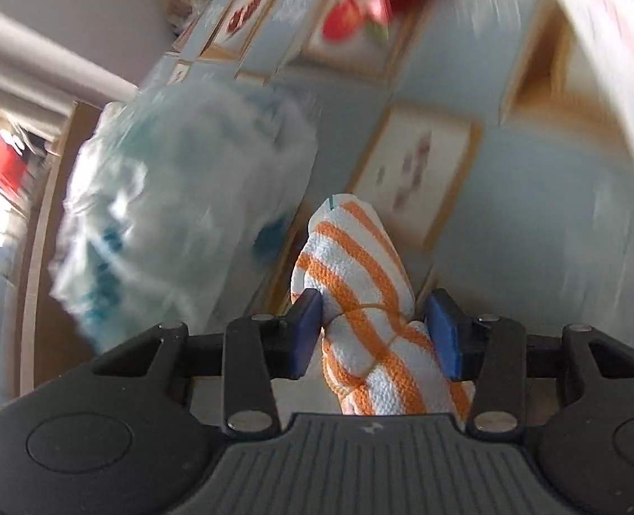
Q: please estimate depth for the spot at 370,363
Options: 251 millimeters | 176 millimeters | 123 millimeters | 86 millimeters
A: 123 millimeters
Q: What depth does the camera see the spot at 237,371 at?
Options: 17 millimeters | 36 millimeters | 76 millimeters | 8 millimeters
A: 76 millimeters
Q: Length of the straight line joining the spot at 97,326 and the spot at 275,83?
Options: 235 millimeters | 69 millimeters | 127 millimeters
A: 235 millimeters
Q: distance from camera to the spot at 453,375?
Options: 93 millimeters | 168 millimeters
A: 93 millimeters
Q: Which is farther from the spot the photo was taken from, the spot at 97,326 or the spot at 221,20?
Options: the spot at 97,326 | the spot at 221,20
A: the spot at 221,20
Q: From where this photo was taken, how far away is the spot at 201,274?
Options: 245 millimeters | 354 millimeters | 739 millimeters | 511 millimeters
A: 245 millimeters
